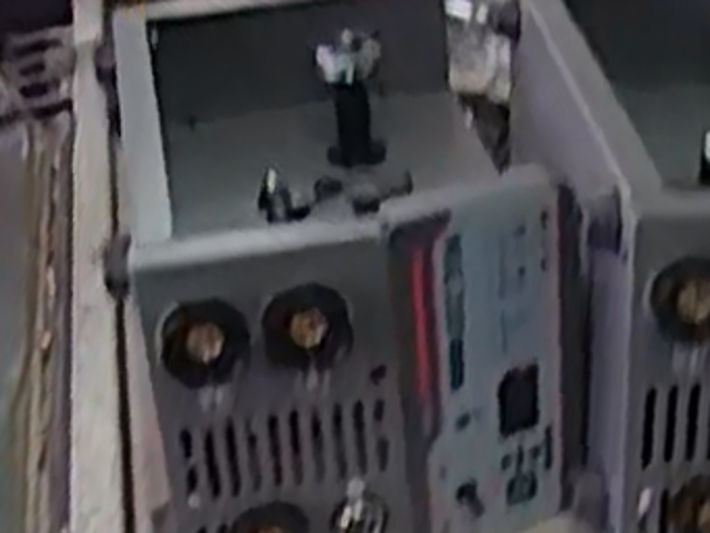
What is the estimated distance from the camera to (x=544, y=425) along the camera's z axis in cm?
65.7

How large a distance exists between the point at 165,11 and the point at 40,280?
0.624 feet

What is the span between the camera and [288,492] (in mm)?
630

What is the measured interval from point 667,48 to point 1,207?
42.4 centimetres

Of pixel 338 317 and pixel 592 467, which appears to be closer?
pixel 338 317

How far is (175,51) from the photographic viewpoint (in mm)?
809

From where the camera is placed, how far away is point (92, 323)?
0.86 meters

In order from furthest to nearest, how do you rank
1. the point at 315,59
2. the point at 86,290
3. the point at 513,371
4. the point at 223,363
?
the point at 86,290 → the point at 315,59 → the point at 513,371 → the point at 223,363

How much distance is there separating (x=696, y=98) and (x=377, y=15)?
0.571 feet

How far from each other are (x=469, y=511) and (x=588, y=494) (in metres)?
0.05

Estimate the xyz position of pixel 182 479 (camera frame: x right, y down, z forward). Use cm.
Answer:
(-6.6, 8.2, 61.8)

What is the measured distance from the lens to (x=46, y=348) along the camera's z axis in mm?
844

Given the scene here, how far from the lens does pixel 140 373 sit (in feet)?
2.69

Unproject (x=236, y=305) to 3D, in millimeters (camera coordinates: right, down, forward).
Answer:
(-43, 14, 585)

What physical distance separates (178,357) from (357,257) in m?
0.07

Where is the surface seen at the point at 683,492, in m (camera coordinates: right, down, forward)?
(0.126, 0.087, 0.616)

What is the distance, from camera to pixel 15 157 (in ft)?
3.40

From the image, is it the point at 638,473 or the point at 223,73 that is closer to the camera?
the point at 638,473

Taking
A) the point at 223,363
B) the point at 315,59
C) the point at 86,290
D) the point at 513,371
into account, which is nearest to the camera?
the point at 223,363

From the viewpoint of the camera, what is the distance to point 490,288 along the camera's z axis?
1.993ft

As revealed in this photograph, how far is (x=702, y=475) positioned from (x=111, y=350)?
0.34 meters

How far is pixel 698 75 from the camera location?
0.83 metres

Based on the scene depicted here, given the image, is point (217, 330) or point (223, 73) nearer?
point (217, 330)
